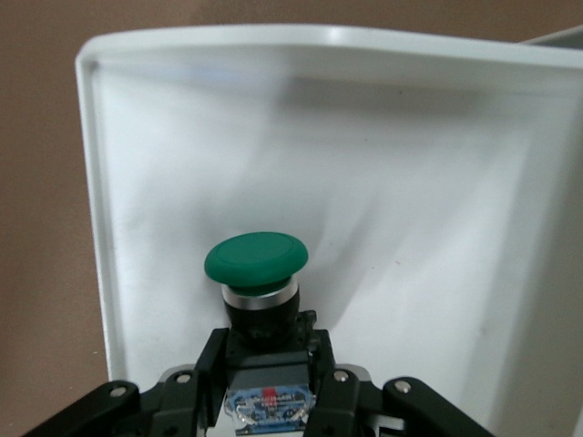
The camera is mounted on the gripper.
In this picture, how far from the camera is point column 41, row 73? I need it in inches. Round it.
Depth: 8 in.
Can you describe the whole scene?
A large white plastic tray or bin with raised edges sits against a plain brown surface and looks empty apart from a few specks. In front of it, a green round-topped button with a silver collar stands up by the black arms of a gripper. A small blue circuit board with a red part can be seen at the bottom, between the arms.
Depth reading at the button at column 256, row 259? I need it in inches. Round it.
I'd estimate 5 in.
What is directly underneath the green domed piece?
A silver metal ring on a black base.
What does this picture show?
A black gripper is at a green mushroom-shaped button above a white tray or bin on a brown surface.
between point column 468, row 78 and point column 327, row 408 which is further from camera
That's point column 468, row 78.
